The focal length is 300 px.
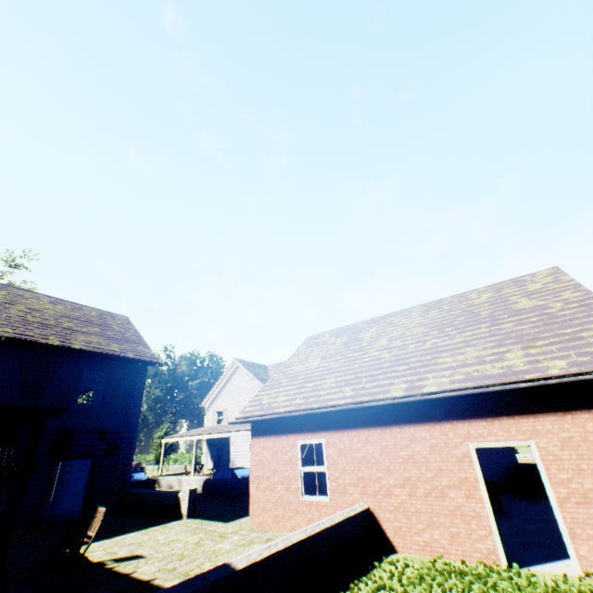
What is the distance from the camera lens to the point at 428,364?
867 cm

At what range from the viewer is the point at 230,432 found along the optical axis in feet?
80.6

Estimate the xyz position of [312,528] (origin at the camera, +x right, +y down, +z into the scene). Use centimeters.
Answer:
(32, 461, 588)

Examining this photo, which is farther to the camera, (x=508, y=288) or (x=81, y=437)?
(x=81, y=437)

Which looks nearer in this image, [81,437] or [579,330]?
[579,330]

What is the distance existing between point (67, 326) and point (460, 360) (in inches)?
721

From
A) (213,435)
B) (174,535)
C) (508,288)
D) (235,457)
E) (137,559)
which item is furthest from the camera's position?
(213,435)

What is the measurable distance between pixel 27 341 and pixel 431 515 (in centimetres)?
1596

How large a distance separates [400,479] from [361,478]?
1069 mm

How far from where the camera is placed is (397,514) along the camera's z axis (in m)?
7.27

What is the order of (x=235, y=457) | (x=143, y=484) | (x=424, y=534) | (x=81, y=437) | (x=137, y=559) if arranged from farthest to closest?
1. (x=235, y=457)
2. (x=143, y=484)
3. (x=81, y=437)
4. (x=137, y=559)
5. (x=424, y=534)

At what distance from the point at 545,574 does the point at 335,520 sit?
393 centimetres

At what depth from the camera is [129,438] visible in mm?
14984

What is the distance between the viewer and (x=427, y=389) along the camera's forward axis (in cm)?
759

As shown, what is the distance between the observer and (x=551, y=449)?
19.8 ft

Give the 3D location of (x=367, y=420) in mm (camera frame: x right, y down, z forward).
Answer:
(2013, 3514, 8422)

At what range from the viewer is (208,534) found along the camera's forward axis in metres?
9.05

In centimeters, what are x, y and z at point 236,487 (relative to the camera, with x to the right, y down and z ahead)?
(-344, 1102, 1708)

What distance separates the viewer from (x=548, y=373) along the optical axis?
20.6ft

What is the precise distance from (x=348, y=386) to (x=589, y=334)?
609 cm

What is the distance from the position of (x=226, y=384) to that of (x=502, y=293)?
2962 cm

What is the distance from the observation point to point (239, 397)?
32094 millimetres

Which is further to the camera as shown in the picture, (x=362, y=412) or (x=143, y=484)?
(x=143, y=484)
